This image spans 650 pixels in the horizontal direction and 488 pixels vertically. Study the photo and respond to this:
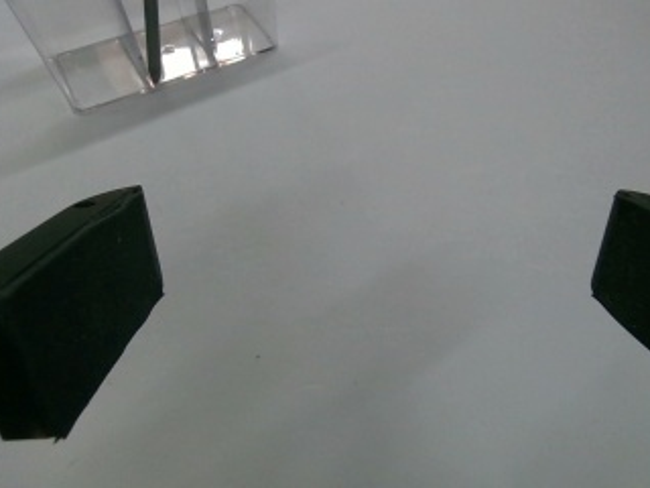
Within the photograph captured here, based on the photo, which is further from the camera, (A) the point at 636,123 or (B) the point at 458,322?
(A) the point at 636,123

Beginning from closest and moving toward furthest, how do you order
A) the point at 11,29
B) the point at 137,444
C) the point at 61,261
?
the point at 61,261 → the point at 137,444 → the point at 11,29

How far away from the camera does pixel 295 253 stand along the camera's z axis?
0.207m

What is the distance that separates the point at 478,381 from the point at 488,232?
7.5 cm

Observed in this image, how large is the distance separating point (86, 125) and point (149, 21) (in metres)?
0.066

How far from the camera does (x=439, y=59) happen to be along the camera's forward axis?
0.284 m

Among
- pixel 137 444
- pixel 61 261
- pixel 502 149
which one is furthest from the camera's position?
pixel 502 149

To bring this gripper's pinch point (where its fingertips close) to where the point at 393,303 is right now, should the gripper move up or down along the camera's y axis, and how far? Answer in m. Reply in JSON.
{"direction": "down", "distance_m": 0.031}

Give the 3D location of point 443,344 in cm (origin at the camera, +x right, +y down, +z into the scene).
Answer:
(5.1, 4.3, 18.5)

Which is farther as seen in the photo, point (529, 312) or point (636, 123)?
point (636, 123)

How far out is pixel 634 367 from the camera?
180mm

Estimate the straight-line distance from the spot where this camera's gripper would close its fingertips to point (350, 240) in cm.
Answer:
10.4

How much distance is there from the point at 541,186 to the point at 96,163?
23.4 centimetres

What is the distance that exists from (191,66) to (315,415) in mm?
208

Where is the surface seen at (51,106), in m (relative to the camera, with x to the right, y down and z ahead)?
(-0.152, -0.076, 0.253)

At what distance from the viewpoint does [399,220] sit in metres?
0.218

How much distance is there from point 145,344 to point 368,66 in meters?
0.207

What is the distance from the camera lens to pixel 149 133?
0.245 metres

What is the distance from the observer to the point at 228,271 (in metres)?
0.202

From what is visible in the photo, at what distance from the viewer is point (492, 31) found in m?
0.302

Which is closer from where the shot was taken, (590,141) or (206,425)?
(206,425)

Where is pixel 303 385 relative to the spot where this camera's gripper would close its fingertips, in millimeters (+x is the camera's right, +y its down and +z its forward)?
(-20, 61, 69)

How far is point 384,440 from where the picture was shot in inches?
6.52

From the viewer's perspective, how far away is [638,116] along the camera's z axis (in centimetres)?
26.0

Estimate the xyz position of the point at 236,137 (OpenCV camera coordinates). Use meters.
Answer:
(-0.048, -0.058, 0.244)

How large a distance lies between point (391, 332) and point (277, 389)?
5.2cm

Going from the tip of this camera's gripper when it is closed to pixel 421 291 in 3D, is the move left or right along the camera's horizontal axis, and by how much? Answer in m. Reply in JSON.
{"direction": "right", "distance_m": 0.033}
